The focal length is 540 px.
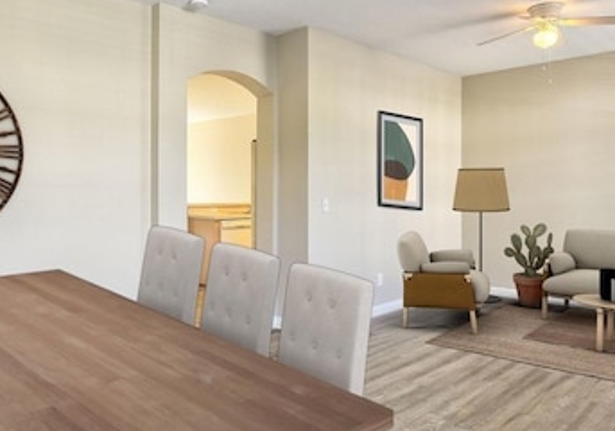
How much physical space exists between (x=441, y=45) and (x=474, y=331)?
2.70 meters

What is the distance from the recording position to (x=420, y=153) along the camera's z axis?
6127 millimetres

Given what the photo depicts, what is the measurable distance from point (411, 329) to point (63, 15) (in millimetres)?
3814

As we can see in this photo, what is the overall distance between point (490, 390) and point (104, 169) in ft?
9.70

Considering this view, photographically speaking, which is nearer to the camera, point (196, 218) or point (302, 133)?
point (302, 133)

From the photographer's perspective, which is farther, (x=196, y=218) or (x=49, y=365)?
(x=196, y=218)

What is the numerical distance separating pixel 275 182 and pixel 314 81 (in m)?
0.97

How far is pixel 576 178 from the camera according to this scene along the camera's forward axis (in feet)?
20.3

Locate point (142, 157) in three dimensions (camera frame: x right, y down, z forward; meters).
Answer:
(-1.26, -0.45, 3.97)

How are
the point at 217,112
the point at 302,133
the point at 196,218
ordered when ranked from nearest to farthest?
the point at 302,133 < the point at 196,218 < the point at 217,112

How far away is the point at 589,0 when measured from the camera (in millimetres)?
4111

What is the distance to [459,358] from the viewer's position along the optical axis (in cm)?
414

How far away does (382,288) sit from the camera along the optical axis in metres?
5.57

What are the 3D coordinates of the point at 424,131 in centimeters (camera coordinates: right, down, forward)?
(130, -96, 620)

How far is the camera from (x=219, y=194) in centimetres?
916

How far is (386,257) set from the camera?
5617mm

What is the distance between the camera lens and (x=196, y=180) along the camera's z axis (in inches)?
379

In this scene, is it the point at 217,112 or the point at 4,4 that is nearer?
the point at 4,4

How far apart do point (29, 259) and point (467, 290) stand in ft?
11.5

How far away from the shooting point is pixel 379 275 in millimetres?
5498

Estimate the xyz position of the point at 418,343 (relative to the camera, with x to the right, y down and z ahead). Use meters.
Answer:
(0.88, 1.03, 4.49)

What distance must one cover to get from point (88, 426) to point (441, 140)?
5.97 m

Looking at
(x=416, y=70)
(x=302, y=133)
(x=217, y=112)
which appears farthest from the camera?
(x=217, y=112)
